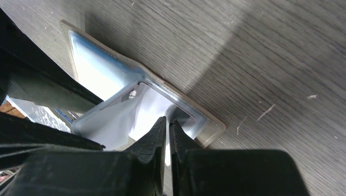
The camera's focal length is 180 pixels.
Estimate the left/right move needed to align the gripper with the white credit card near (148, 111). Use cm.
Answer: Left: 2 cm.
